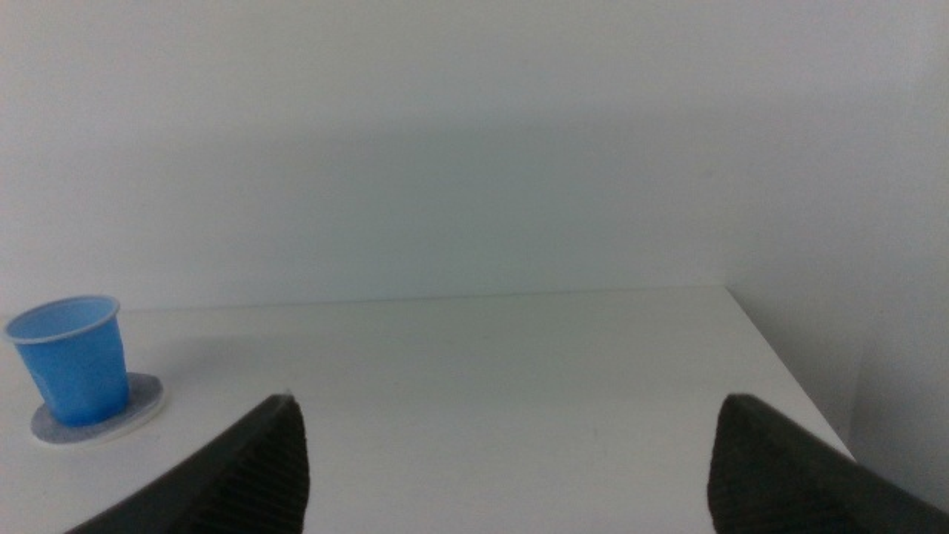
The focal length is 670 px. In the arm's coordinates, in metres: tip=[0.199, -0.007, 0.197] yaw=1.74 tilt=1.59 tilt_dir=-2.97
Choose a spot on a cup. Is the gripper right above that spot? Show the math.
Cup: pixel (70, 358)
Spot straight below the gripper: below the picture
Error right in the picture ≈ -0.293 m
Error up in the picture ≈ 0.309 m
Picture right, in the arm's axes = (cos(yaw), sin(yaw)) = (cos(1.74), sin(1.74)) = (-0.168, 0.986)
Picture up, in the arm's axes = (-sin(yaw), cos(yaw)) = (-0.986, -0.168)
Move = error right × picture right + error up × picture up = -0.293 × (-0.168, 0.986) + 0.309 × (-0.986, -0.168) = (-0.255, -0.341) m
New position = tip + move = (0.199, -0.007) + (-0.255, -0.341) = (-0.056, -0.348) m
Distance to move = √((-0.255)² + (-0.341)²) = 0.426 m
Lined up (within 0.02 m)? 0.426 ≥ 0.02, so no
